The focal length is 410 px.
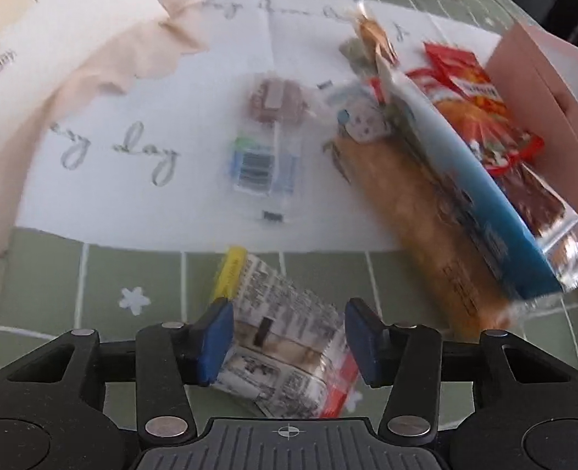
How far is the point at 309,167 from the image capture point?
240 mm

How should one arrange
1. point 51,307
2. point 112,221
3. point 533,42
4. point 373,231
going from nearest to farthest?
point 51,307
point 112,221
point 373,231
point 533,42

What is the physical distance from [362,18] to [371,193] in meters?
0.16

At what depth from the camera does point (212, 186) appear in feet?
0.72

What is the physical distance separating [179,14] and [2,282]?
0.23m

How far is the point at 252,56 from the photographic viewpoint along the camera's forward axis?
285 mm

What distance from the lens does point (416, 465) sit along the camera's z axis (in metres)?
0.05

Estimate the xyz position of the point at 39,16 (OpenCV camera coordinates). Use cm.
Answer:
(-14.0, -11.9, 17.4)

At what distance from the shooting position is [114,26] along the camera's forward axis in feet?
0.75

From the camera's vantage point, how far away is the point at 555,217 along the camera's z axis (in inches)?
8.47

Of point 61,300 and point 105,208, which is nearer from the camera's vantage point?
point 61,300

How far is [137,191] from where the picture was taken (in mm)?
206

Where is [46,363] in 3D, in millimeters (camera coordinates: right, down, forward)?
(-53, 29, 76)

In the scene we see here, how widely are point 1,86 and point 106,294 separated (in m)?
0.12

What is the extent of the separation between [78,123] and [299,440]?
0.21m

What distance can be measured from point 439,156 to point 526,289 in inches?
3.08

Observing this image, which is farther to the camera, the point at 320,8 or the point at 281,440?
the point at 320,8

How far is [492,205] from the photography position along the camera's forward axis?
0.17 m

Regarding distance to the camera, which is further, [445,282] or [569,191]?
[569,191]

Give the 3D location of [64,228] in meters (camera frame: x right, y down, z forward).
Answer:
(-0.108, -0.002, 0.177)

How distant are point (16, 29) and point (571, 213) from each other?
1.136 feet

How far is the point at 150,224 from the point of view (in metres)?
0.20

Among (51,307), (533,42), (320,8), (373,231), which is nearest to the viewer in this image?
(51,307)
